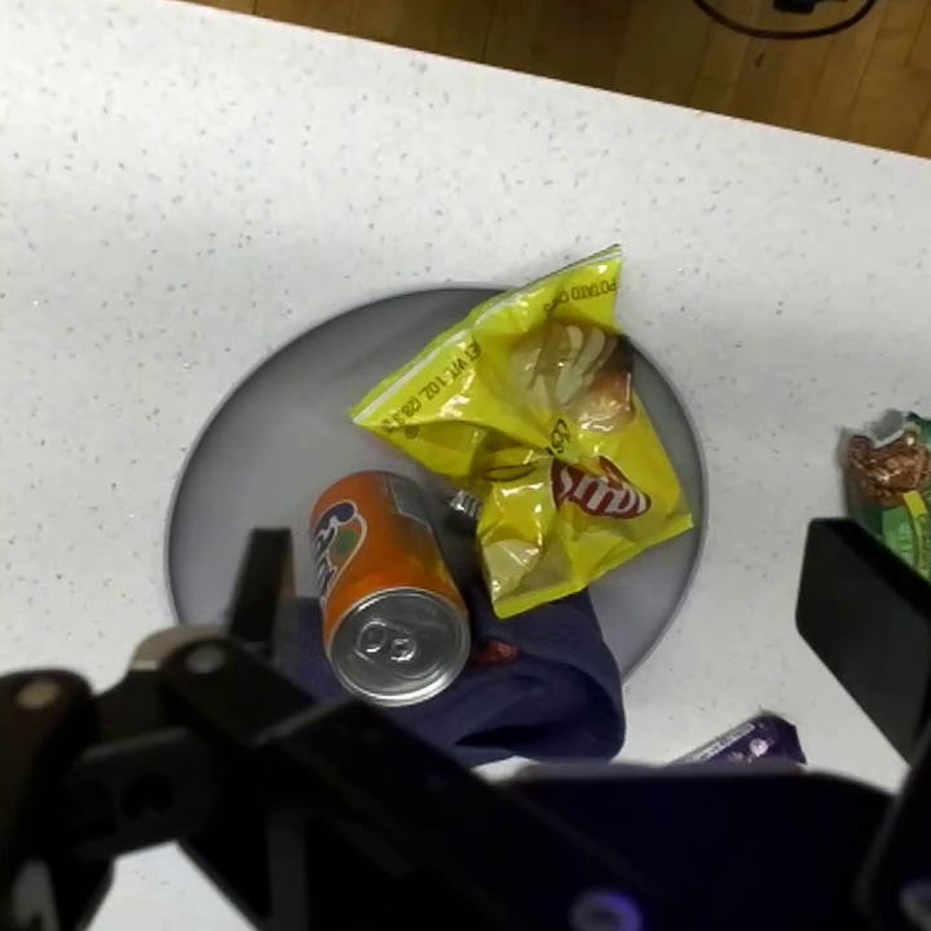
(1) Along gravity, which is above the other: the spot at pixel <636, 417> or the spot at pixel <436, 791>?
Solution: It's the spot at pixel <436, 791>.
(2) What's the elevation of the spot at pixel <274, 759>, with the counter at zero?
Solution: It's 327 millimetres up.
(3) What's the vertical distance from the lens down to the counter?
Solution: It's 401 millimetres up.
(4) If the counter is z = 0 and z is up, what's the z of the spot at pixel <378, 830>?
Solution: It's 341 millimetres up.
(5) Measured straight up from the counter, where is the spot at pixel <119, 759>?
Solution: Its height is 317 millimetres.
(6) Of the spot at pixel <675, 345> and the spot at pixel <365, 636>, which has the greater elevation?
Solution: It's the spot at pixel <365, 636>.
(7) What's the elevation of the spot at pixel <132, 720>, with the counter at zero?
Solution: It's 308 millimetres up.
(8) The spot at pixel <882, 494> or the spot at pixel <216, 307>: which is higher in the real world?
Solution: It's the spot at pixel <882, 494>.
